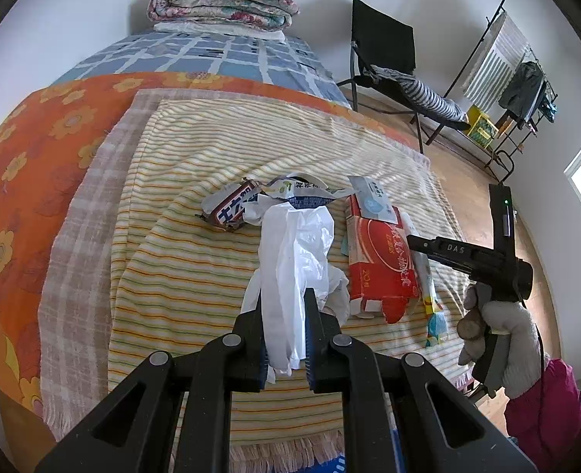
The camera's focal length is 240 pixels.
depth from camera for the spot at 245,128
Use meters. 0.319 meters.
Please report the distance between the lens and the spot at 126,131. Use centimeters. 25.4 centimeters.
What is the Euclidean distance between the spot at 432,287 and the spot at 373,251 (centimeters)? 9.1 centimeters.
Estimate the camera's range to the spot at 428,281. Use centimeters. 24.4 centimeters.
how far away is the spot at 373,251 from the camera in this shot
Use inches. 9.7 inches.
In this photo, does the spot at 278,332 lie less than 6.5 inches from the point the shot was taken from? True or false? True.
